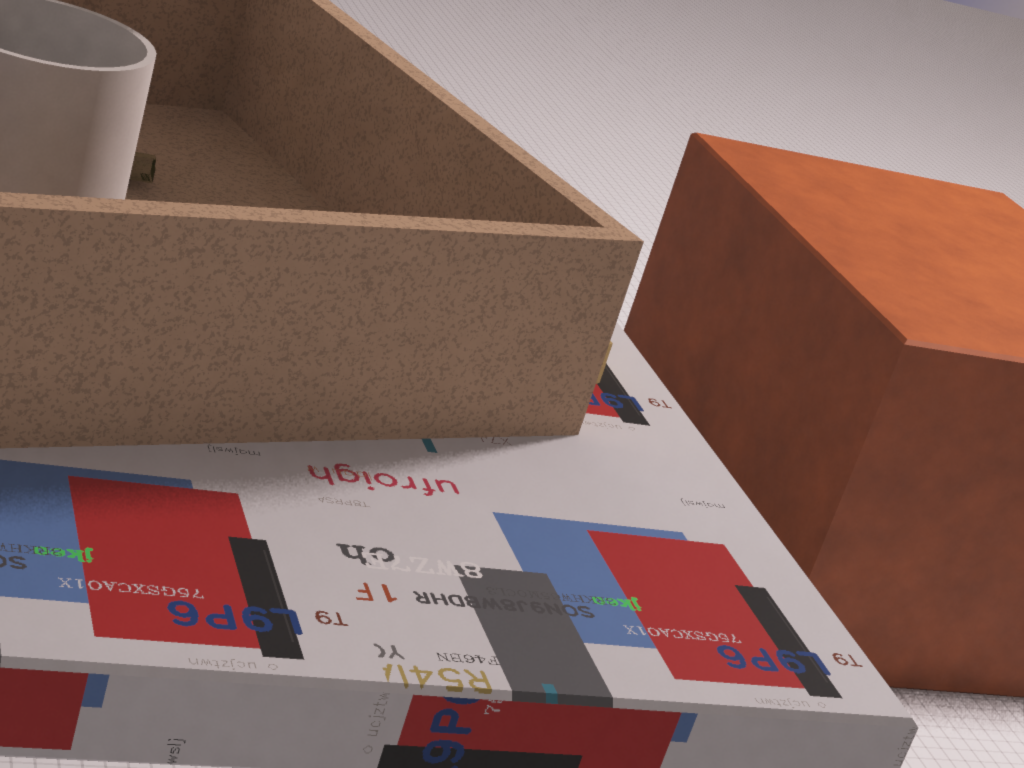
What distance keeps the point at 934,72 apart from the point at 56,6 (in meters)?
4.48

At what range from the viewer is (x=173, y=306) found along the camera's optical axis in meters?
0.55

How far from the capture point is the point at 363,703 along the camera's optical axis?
488 millimetres

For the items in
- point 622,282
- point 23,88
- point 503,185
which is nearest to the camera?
point 23,88

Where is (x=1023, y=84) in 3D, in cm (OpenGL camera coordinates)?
(138.5, 81.1, -511.1)

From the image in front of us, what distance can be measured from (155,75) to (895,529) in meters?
1.14

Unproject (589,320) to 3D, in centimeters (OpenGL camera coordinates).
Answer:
(2.6, 2.1, -63.7)

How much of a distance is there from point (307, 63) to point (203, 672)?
386mm

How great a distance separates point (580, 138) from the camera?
339.3 cm

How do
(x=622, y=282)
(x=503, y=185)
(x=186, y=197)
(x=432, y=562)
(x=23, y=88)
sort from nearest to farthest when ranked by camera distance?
(x=432, y=562) → (x=23, y=88) → (x=622, y=282) → (x=503, y=185) → (x=186, y=197)

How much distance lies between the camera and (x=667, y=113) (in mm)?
3732

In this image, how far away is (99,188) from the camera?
62.6 cm

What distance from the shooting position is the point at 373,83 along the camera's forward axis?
75.4cm

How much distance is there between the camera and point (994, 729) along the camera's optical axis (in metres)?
1.90

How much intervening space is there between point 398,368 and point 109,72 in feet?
0.44

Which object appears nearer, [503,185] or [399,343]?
[399,343]

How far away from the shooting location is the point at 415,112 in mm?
729

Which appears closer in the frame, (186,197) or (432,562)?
(432,562)

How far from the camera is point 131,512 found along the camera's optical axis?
529 mm

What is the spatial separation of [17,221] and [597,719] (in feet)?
0.68

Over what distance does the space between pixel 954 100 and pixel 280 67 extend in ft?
13.31

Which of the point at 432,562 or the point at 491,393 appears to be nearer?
the point at 432,562

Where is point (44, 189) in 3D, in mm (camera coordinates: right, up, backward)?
(-152, 63, -613)
